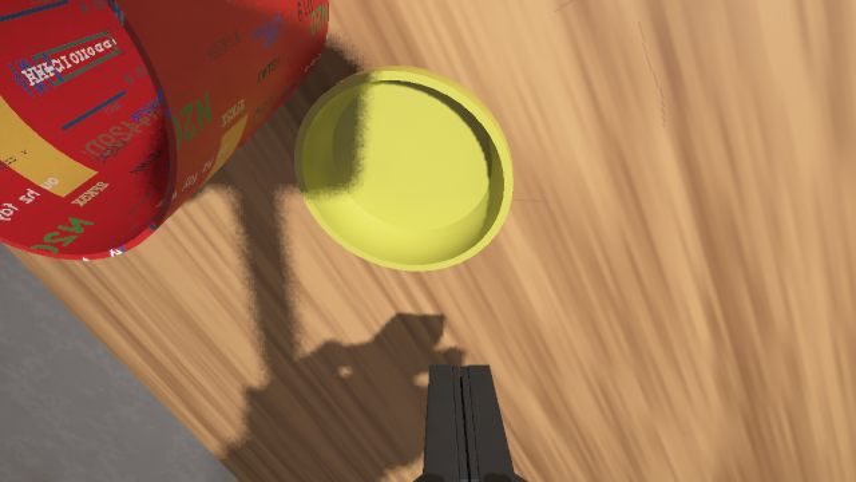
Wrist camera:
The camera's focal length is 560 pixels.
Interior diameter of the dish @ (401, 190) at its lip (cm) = 6.4
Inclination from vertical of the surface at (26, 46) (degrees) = 2
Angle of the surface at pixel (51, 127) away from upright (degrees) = 2
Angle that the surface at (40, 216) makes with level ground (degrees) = 89
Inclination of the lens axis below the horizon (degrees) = 54
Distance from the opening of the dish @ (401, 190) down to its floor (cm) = 1.4
